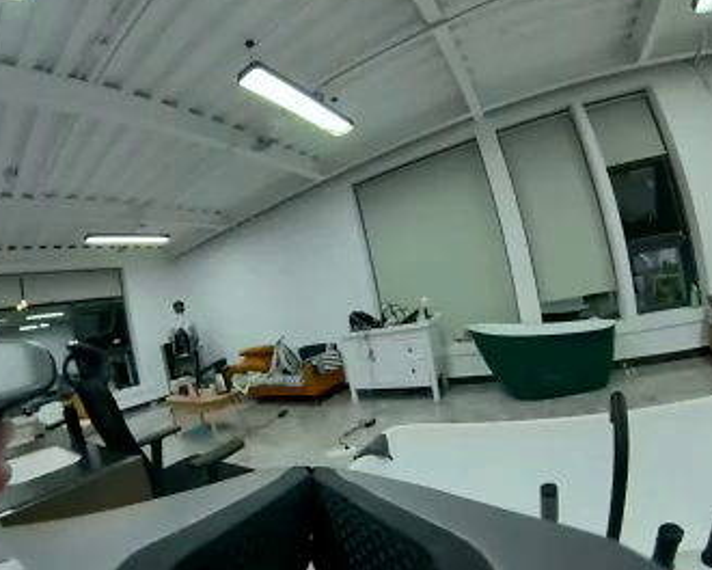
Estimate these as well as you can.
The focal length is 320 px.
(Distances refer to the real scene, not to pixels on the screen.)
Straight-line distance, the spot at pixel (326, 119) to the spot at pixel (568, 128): 7.7 ft.
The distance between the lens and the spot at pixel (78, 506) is 1.8 ft.
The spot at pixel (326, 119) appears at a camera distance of 7.7 ft.
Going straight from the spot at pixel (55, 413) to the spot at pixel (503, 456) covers 16.3 ft.
